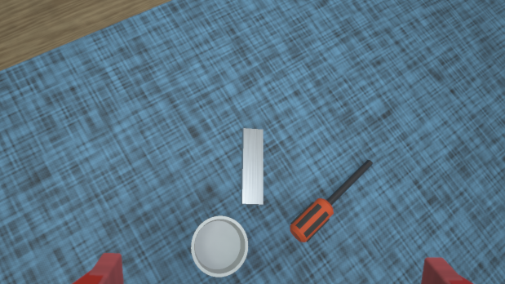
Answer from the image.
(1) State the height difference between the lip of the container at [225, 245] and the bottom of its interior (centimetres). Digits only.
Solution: 2.3
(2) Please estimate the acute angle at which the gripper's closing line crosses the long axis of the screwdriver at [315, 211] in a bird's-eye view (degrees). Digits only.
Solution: 41
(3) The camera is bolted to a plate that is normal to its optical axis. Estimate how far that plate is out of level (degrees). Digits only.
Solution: 18
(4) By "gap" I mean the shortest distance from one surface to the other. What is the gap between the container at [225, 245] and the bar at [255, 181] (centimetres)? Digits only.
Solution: 2.0
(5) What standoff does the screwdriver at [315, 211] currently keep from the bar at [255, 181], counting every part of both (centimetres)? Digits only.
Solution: 3.4
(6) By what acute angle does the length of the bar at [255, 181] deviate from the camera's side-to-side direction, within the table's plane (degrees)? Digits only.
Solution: 89
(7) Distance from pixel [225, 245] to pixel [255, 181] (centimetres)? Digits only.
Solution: 7.0
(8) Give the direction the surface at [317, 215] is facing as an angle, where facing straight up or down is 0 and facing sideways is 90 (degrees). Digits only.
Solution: 7
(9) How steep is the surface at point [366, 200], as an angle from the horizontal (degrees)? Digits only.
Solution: 0
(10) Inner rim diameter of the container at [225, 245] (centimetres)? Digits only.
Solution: 4.8
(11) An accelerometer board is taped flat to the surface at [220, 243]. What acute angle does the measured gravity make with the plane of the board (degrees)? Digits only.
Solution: 90
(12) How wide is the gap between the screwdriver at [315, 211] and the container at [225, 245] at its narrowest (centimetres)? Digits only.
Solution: 4.8
